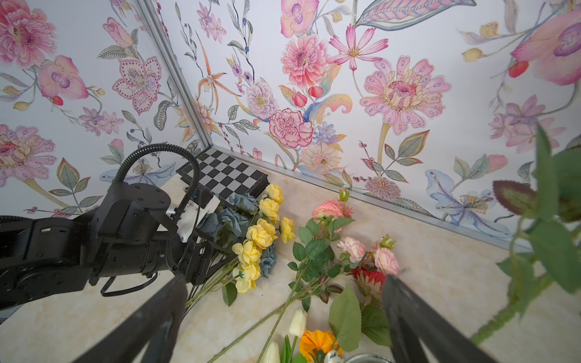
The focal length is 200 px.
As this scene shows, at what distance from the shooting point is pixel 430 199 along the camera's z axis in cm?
51.2

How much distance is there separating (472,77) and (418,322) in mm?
424

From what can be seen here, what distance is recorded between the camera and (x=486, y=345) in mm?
354

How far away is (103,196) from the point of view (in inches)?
25.69

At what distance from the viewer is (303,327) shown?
1.237 ft

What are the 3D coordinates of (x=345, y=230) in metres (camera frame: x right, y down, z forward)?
(0.162, 0.138, 0.535)

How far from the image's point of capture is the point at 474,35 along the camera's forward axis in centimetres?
30.8

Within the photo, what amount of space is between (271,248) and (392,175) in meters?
0.355

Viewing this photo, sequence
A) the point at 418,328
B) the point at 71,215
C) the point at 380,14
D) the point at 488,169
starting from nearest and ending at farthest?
the point at 418,328, the point at 380,14, the point at 488,169, the point at 71,215

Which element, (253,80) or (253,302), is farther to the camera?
(253,80)

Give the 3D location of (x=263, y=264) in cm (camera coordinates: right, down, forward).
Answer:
(-4.7, 19.6, 47.5)

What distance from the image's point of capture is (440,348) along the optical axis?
2.49 inches

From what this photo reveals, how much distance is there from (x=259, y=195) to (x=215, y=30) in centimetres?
45.2

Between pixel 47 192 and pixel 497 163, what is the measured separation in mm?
1063

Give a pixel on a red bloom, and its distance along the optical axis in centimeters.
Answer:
(368, 278), 38.9 centimeters

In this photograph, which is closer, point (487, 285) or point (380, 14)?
point (380, 14)

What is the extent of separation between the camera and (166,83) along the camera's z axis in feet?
2.363

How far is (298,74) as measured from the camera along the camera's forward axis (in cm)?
49.5
